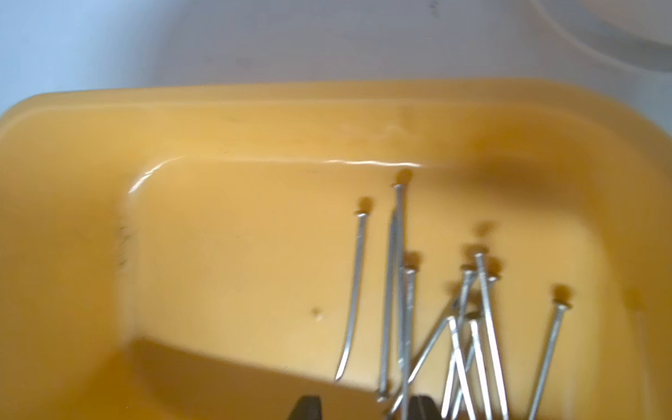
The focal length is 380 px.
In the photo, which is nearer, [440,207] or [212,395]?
[440,207]

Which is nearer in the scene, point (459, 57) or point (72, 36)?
point (459, 57)

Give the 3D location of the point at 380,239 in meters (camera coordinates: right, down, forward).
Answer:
(0.020, 0.012, 0.159)

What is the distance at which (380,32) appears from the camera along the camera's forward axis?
6.13 inches

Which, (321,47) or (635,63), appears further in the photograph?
(321,47)

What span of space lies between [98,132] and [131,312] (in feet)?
0.320

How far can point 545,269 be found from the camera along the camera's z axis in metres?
0.137

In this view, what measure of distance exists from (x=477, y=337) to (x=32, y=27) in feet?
0.934

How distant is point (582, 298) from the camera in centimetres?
13.4

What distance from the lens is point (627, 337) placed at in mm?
127

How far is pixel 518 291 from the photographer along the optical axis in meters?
0.142

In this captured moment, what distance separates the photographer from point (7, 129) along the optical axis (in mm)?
141

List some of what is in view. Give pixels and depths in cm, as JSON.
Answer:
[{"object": "storage box", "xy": [57, 275], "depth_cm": 17.9}]

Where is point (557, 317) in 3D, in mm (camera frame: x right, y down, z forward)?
(83, 37, 136)

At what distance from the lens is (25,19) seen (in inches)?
8.98

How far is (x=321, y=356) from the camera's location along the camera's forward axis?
17.4cm

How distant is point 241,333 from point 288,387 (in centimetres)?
3.3

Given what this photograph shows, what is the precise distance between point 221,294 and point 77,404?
79mm
